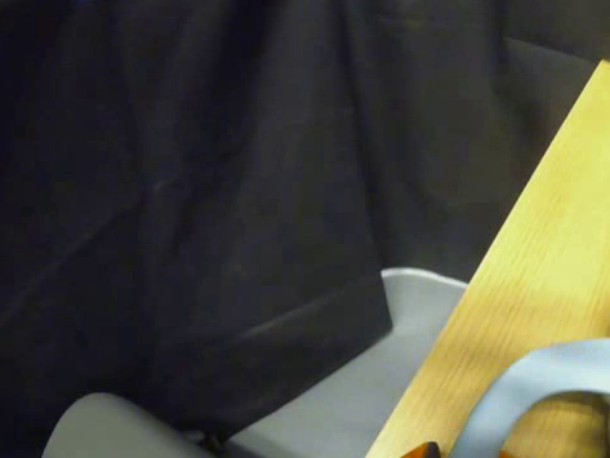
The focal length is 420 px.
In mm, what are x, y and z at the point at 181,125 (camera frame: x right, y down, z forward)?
(-165, -146, 496)

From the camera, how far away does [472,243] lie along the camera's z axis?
0.75 m

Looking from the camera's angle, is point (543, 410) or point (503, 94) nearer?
point (543, 410)

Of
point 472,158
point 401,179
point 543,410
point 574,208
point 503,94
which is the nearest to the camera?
point 543,410

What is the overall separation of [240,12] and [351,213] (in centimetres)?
40.8

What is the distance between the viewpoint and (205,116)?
50.9 centimetres

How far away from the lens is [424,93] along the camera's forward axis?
0.59 m

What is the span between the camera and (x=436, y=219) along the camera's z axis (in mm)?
761

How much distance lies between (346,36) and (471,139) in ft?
0.90

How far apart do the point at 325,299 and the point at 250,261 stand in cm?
18.1

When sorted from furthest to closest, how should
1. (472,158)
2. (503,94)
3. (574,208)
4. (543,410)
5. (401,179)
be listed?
(401,179)
(472,158)
(503,94)
(574,208)
(543,410)

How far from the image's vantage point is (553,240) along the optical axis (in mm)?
213

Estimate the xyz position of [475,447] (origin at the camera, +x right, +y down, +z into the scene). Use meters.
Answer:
(0.048, 0.078, 0.104)

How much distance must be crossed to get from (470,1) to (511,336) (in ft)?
1.67

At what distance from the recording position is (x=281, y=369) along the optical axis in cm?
75.7

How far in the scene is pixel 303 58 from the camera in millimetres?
531

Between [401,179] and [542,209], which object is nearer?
[542,209]

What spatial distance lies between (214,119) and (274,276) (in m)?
0.30

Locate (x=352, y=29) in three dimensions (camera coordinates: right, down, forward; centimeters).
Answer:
(3.9, -32.8, 53.8)

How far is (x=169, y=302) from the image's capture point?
0.60 meters

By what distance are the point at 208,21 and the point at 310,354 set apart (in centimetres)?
66.1

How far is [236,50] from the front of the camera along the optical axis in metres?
0.48

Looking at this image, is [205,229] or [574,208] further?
[205,229]
